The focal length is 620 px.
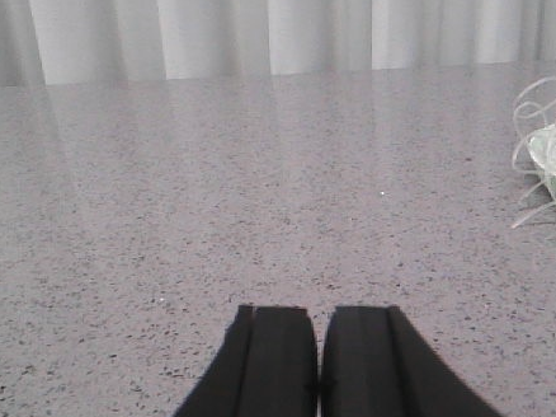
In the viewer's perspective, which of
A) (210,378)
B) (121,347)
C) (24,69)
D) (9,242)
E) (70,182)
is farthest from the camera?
(24,69)

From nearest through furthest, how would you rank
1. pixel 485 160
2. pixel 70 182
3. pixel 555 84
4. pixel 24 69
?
pixel 485 160, pixel 70 182, pixel 555 84, pixel 24 69

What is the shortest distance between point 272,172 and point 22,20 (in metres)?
0.491

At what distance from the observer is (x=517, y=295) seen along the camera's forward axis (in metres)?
0.283

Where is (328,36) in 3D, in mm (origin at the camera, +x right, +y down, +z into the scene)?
(64, -221, 795)

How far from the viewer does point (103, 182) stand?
470 millimetres

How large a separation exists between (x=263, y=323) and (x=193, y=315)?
193 mm

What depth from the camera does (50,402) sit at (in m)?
0.247

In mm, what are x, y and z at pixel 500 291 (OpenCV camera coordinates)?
(105, 39, 287)

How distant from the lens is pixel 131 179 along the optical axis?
1.536 ft

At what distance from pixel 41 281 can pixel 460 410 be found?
29.8 cm

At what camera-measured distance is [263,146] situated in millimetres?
519

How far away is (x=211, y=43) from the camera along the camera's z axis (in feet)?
2.564

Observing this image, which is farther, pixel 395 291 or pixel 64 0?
pixel 64 0

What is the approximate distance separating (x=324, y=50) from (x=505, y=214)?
0.489 meters

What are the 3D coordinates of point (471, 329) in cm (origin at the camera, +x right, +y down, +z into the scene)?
(8.3, 5.2, 26.3)

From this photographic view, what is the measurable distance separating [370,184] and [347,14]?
0.429m

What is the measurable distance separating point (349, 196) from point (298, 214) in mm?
40

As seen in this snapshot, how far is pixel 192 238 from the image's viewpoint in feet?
1.210

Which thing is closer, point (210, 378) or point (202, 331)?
point (210, 378)

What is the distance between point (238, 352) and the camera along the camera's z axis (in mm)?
97

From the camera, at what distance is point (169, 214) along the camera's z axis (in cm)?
40.5

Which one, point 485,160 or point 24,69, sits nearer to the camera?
point 485,160
